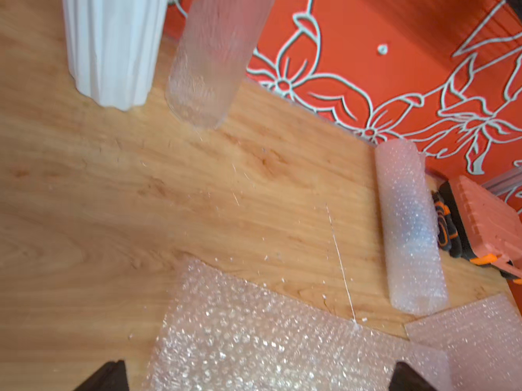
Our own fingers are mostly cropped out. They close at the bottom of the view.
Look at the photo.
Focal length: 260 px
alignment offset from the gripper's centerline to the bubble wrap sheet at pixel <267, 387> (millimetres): right by 8, then down by 160
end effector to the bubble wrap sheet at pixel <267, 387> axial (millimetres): 101
